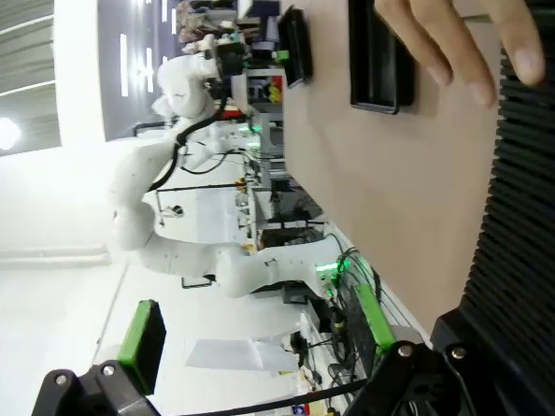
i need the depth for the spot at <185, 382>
263.4cm
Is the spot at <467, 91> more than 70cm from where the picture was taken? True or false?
false
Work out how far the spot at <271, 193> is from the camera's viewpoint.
313.9cm
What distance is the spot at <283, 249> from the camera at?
103.1cm
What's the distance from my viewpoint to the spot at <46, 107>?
359.4cm
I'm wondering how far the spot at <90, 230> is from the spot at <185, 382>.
263.1cm
